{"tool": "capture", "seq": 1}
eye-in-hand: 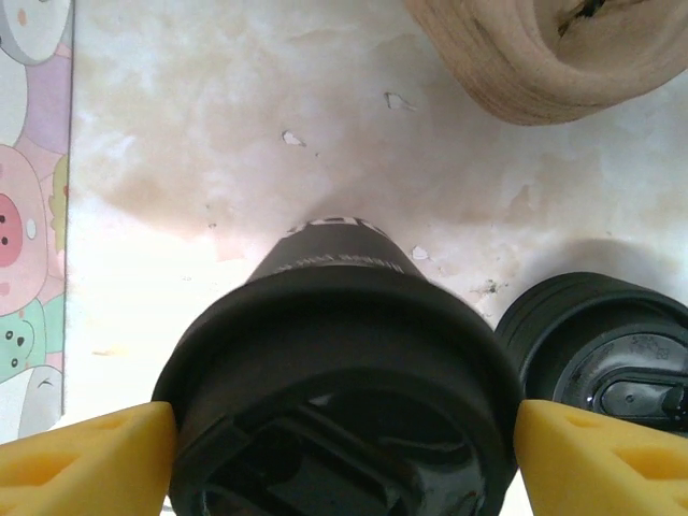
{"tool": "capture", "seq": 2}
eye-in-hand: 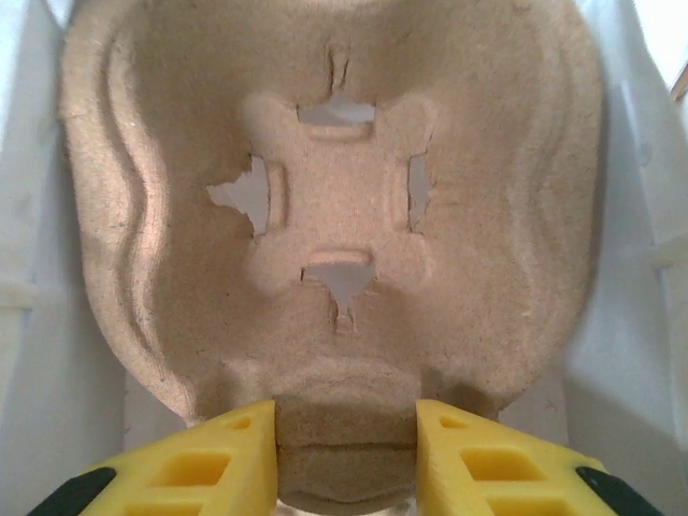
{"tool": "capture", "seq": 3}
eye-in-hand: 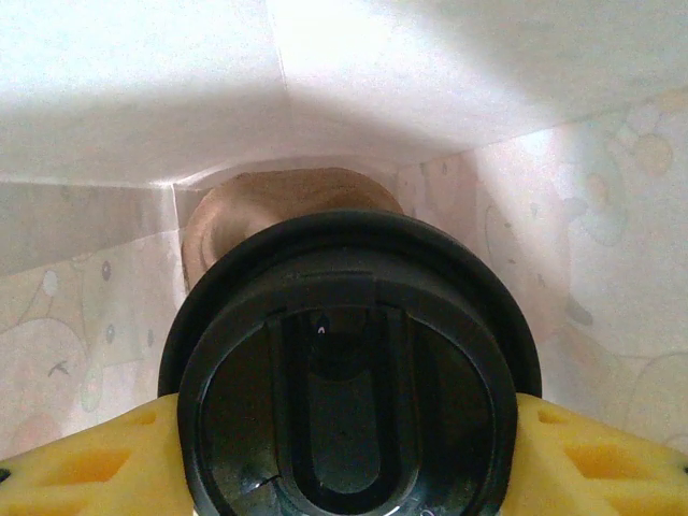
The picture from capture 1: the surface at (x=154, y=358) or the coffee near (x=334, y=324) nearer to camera The coffee near (x=334, y=324)
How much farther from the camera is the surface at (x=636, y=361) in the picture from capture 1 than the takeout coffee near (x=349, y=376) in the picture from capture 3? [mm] 90mm
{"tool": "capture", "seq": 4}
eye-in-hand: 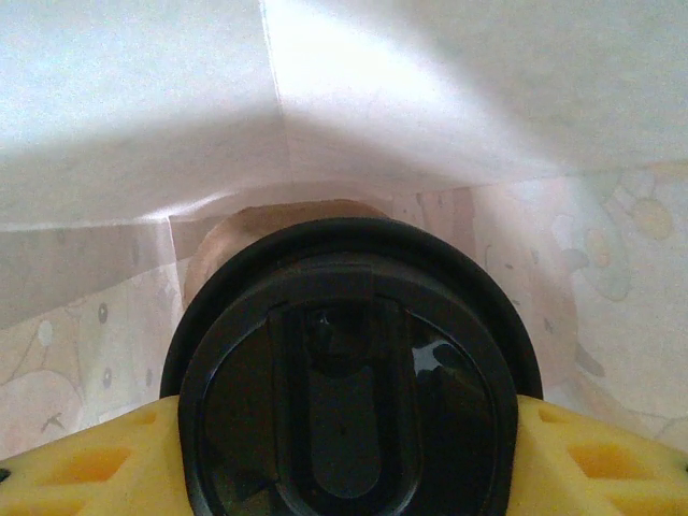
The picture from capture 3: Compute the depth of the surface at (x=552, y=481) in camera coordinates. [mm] 69mm
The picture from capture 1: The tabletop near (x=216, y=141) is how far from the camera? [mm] 198mm
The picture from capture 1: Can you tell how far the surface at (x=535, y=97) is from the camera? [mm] 128mm
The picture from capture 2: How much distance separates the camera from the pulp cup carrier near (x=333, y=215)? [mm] 113mm
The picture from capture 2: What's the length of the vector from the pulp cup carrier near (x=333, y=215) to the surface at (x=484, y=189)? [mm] 39mm
